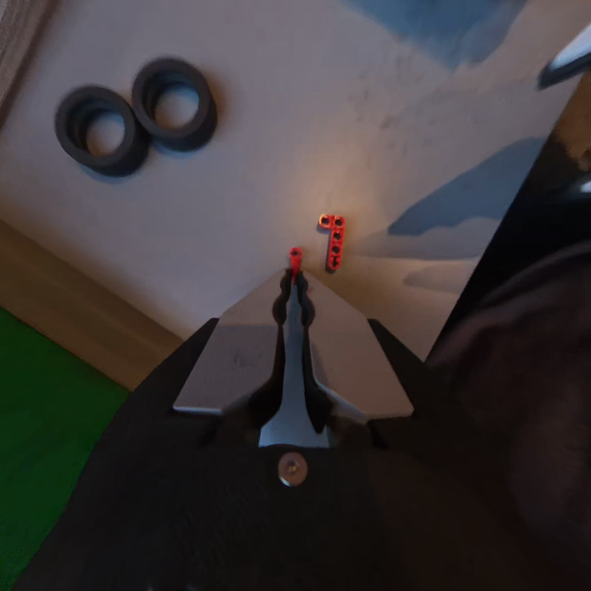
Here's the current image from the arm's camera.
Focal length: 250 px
The straight-line distance between the small red pin at <295, 259> and the spot at <560, 409> is 0.182 meters.
The straight-line distance between the red L-shaped beam at <334, 243> and the spot at <449, 256> is 0.075 meters.
The straight-line distance between the spot at <131, 341> and the spot at <393, 132> is 0.207 meters.
